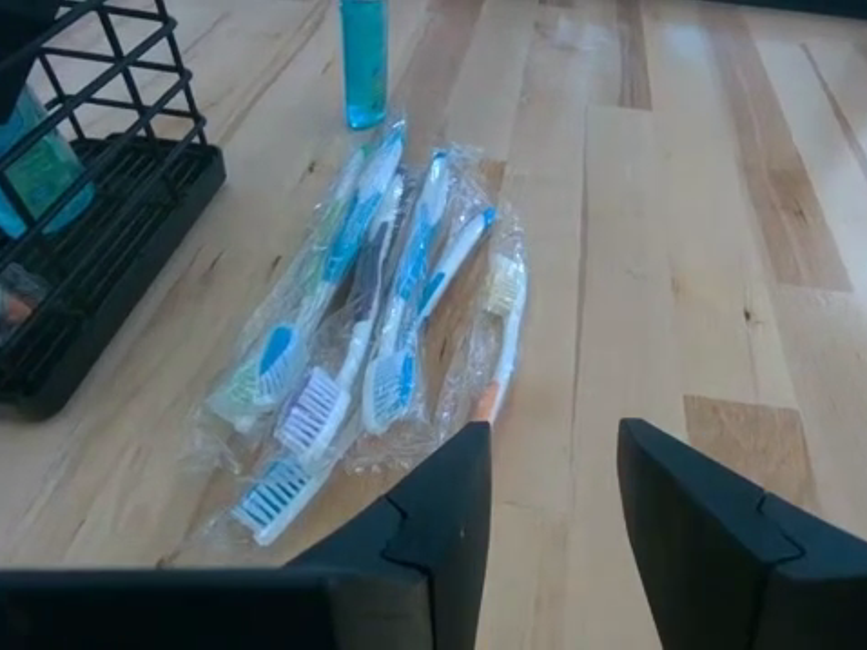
- Suppose you skip the toothbrush at pixel (x=307, y=431) except when it is nearer the camera than the small blue bottle at pixel (x=376, y=53). Do you skip the toothbrush at pixel (x=307, y=431)?
- No.
- Sweeping right in the camera image, does the gripper travel toward or away from the toothbrush at pixel (x=307, y=431)?
- Away from.
- Which of the toothbrush at pixel (x=307, y=431) or the small blue bottle at pixel (x=376, y=53) sits with a smaller gap to the image's upper border?
- The small blue bottle.
- To bring the small blue bottle at pixel (x=376, y=53) within the gripper's grasp, should the gripper travel toward the camera image's right side?
- No.
